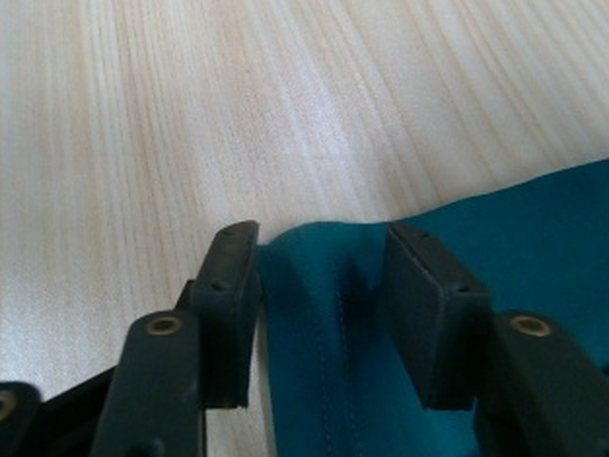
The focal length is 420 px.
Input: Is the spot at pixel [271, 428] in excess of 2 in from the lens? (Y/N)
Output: Y.
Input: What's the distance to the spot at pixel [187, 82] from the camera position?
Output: 13.5 cm.
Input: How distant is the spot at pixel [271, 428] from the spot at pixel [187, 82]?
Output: 10.6 cm.
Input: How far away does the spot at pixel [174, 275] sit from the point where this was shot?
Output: 11.1 cm.
